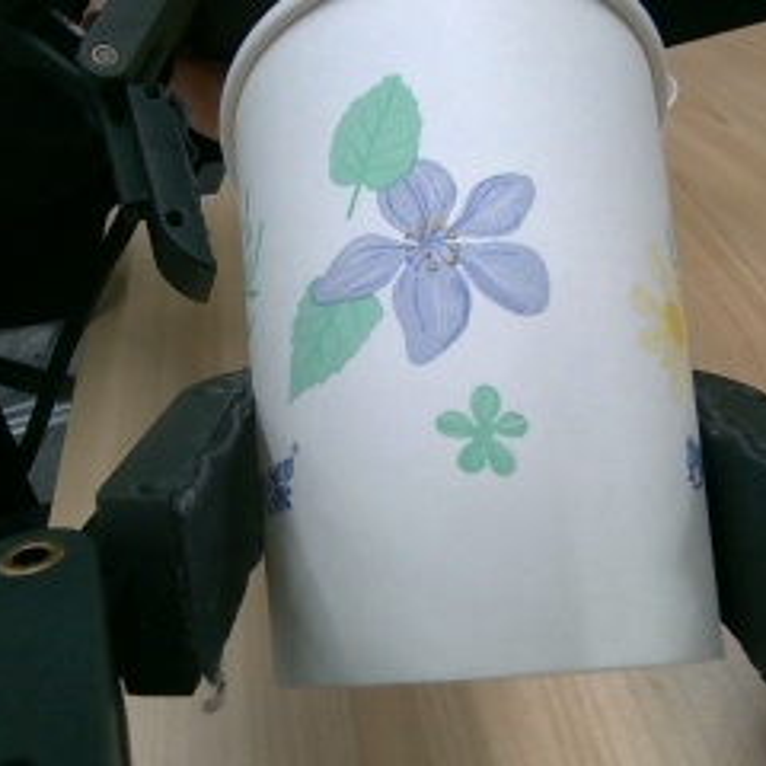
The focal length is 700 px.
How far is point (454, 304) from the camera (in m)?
0.072
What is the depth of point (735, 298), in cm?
31.7
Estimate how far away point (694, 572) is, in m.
0.073
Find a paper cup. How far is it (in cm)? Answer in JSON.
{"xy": [445, 122], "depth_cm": 7.5}
